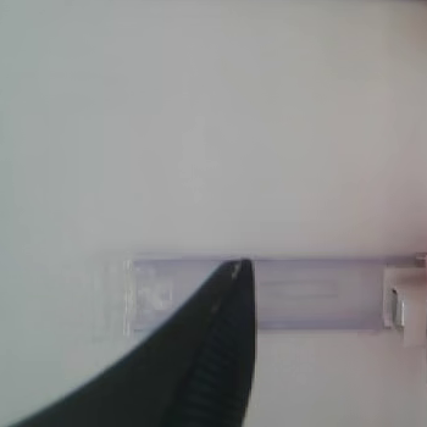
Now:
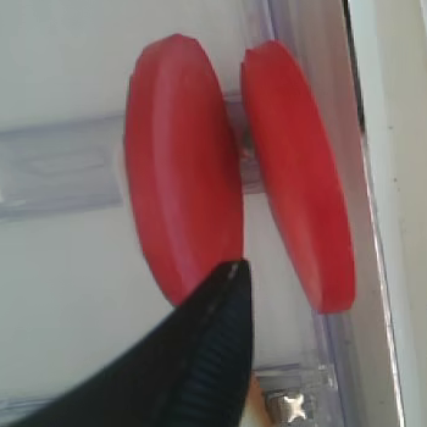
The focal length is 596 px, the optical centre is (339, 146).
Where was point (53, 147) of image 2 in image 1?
[297, 276]
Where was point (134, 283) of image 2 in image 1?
[330, 402]
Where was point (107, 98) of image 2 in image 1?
[351, 243]
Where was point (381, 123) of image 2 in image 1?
out of view
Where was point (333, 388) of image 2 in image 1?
out of view
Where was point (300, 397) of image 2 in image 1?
out of view
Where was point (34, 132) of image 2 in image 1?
[287, 262]
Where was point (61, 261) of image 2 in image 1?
[274, 374]
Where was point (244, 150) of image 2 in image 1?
out of view
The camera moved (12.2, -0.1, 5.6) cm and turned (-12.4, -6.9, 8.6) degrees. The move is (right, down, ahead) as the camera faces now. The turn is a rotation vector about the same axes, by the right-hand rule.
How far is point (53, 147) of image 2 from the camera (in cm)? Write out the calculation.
Match in image 1: (297, 276)
Lens distortion: small
With the camera's turn undone = (297, 276) rotated by (12.4, 6.9, -8.6) degrees = (379, 145)
Disparity in x = 379 − 53 = 326 px
Pixels from centre = 379 − 339 = 40 px
Depth = (focal length × move right − pixels from centre × move ahead) / disparity = (596 × 12.2 − 40 × 5.6) / 326 = (7271.2 − 224) / 326 = 7047.2 / 326 = 21.6 cm
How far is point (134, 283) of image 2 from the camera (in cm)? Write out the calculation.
Match in image 1: (330, 402)
Lens distortion: small
With the camera's turn undone = (330, 402) rotated by (12.4, 6.9, -8.6) degrees = (427, 255)
Disparity in x = 427 − 134 = 293 px
Pixels from centre = 427 − 339 = 88 px
Depth = (focal length × move right − pixels from centre × move ahead) / disparity = (596 × 12.2 − 88 × 5.6) / 293 = (7271.2 − 492.8) / 293 = 6778.4 / 293 = 23.1 cm
